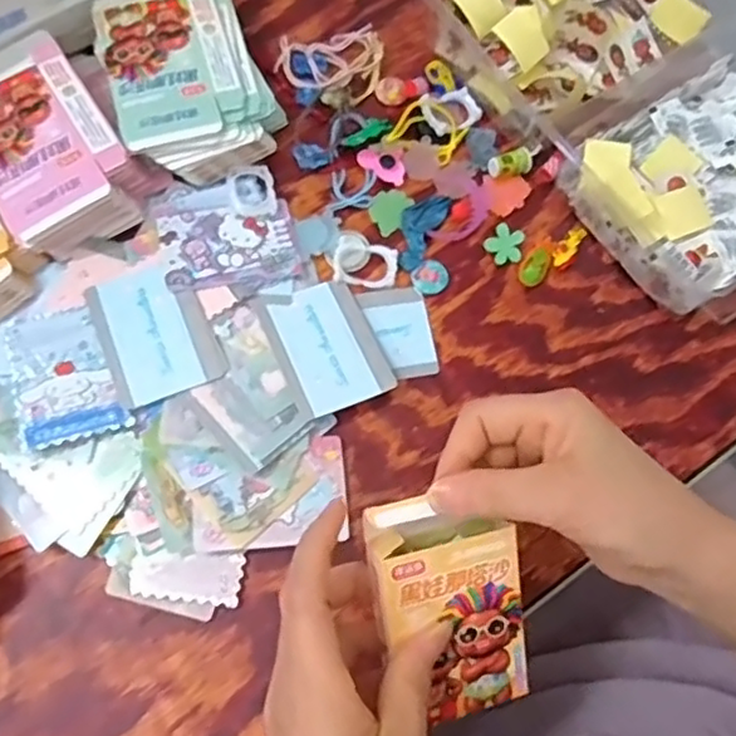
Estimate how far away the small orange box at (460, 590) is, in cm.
32.9
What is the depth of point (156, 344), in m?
0.437
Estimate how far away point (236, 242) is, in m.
0.471
